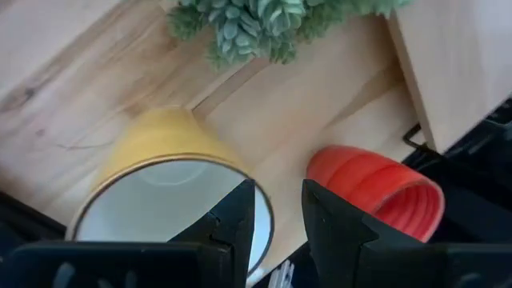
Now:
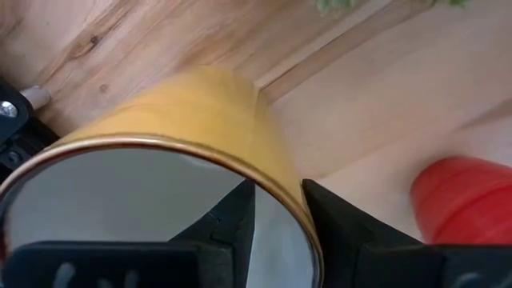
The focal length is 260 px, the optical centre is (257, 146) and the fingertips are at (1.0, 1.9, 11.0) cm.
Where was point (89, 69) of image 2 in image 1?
[24, 117]
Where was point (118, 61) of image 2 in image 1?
[55, 108]
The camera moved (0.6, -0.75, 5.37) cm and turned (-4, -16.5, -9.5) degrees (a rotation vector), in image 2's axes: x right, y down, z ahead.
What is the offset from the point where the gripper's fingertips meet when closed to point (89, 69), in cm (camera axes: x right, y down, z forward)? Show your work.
Match in image 1: (24, 117)
Lens distortion: small
Corrected for the turn = (24, 117) rotated by (4, 16.5, 9.5) degrees = (139, 79)
Disparity in x = 139 - 89 = 50 px
Pixels from centre = 139 - 257 = -118 px
Depth = (focal length × move right - pixels from centre × move ahead) / disparity = (260 × 0.6 - (-118) × 5.37) / 50 = (156 - (-633.66)) / 50 = 789.66 / 50 = 15.8 cm
Right of the camera ≈ -10.4 cm
Down from the camera ≈ -4.8 cm
Offset = (right, down, depth) - fingertips = (-10.4, -4.8, 15.8) - (1.0, 1.9, 11.0) = (-11.4, -6.7, 4.8) cm
Would the fingertips close on that exact spot? no
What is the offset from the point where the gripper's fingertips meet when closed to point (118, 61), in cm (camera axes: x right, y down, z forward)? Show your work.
Match in image 1: (55, 108)
Lens distortion: small
Corrected for the turn = (55, 108) rotated by (4, 16.5, 9.5) degrees = (162, 74)
Disparity in x = 162 - 118 = 44 px
Pixels from centre = 162 - 257 = -95 px
Depth = (focal length × move right - pixels from centre × move ahead) / disparity = (260 × 0.6 - (-95) × 5.37) / 44 = (156 - (-510.15)) / 44 = 666.15 / 44 = 15.1 cm
Right of the camera = (x - centre x) × depth / focal length = (118 - 257) × 15.1 / 260 = -8.1 cm
Down from the camera = (y - centre y) × depth / focal length = (61 - 146) × 15.1 / 260 = -4.9 cm
Offset = (right, down, depth) - fingertips = (-8.1, -4.9, 15.1) - (1.0, 1.9, 11.0) = (-9.1, -6.8, 4.1) cm
Would the fingertips close on that exact spot? no
